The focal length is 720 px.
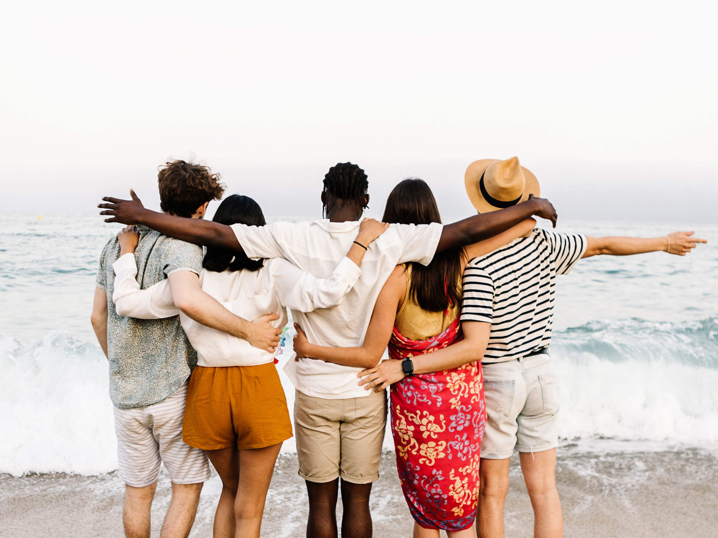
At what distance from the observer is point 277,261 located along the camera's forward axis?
265 cm

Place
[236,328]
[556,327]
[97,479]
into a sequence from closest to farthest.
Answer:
[236,328]
[97,479]
[556,327]

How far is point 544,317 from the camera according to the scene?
2.88 meters

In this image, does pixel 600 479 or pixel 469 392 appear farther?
pixel 600 479

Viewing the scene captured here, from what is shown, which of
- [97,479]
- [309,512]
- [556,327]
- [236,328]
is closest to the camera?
[236,328]

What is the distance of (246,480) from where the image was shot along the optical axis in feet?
8.93

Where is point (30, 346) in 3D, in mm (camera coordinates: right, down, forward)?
(-3210, 769, 7122)

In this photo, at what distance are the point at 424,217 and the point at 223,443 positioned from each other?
1143 mm

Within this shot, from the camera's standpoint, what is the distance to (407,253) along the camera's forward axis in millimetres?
2553

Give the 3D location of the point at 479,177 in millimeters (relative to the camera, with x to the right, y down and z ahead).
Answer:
(488, -367, 2907)

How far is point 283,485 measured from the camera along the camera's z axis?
4.68 meters

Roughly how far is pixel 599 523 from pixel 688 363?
173 inches

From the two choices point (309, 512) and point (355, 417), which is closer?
point (355, 417)

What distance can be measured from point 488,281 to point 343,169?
678 mm

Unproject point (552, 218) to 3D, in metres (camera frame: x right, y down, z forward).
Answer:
(0.75, -0.19, 2.77)

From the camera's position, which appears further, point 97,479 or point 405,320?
point 97,479

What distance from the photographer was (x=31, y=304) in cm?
1031

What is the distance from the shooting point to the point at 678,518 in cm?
414

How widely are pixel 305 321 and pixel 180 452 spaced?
2.58ft

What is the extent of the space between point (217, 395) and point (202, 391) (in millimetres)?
74

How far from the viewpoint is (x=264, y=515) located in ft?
13.6

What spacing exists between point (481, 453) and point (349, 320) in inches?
32.0

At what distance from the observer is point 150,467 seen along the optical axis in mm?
2948
